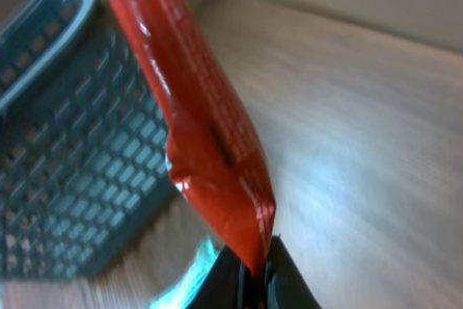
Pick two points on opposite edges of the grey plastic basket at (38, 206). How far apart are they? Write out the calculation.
Real size ~ 42.5 cm
Edges: (28, 3), (53, 278)
Apparent size = sqrt((53 - 28)**2 + (278 - 3)**2) = 276 px
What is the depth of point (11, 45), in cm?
53.8
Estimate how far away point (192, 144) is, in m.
0.07
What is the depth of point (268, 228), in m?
0.08
